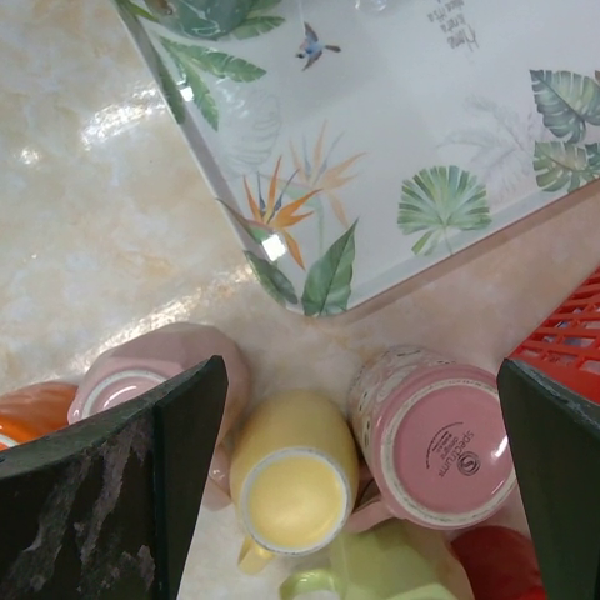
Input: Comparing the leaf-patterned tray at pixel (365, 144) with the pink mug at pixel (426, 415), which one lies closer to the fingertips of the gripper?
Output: The pink mug
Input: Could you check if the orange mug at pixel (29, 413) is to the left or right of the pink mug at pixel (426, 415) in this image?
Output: Left
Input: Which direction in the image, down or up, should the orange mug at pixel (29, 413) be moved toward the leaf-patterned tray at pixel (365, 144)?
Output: Up
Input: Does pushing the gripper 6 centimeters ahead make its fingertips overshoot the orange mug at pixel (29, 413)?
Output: Yes
